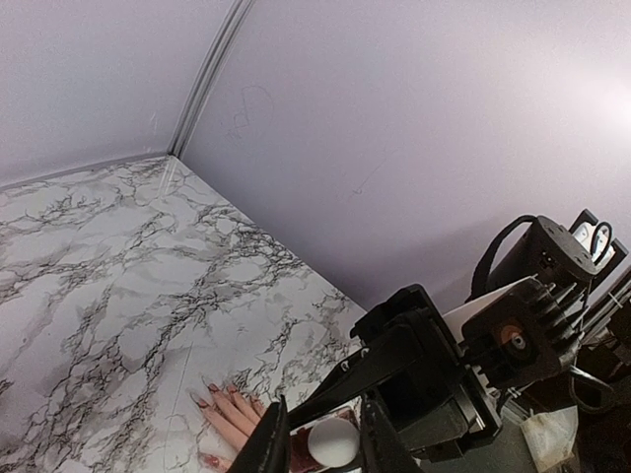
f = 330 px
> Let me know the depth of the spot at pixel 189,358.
About 38.9 centimetres
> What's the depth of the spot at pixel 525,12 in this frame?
About 42.8 centimetres
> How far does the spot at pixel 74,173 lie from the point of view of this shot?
About 50.3 centimetres
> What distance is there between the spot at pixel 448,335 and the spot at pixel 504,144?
About 50.6 centimetres
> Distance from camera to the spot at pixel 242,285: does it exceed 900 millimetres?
No
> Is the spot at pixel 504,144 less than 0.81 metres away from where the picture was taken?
Yes
